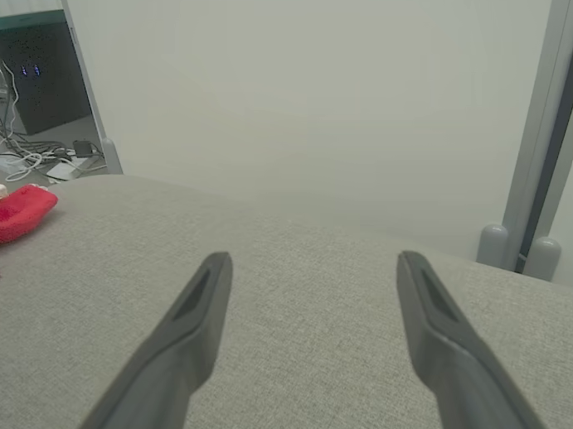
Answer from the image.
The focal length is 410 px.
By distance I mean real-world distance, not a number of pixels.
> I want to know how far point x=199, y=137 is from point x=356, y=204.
about 39.3 cm
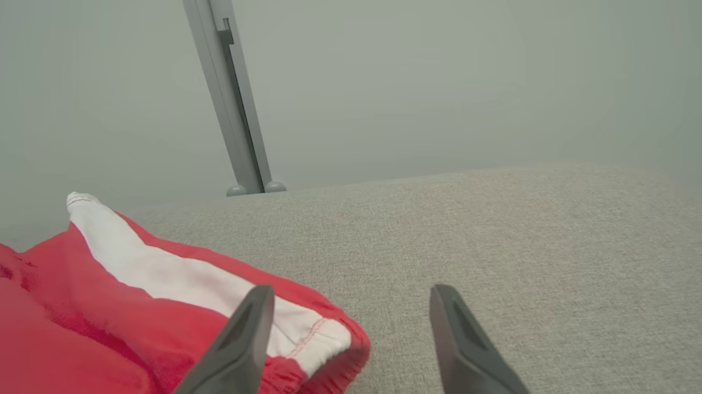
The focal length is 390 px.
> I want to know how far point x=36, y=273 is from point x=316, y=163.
about 51.0 cm
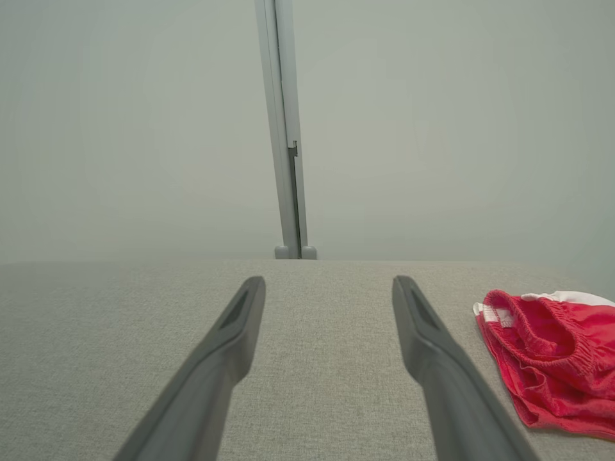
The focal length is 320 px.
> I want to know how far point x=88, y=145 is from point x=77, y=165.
about 6.9 cm
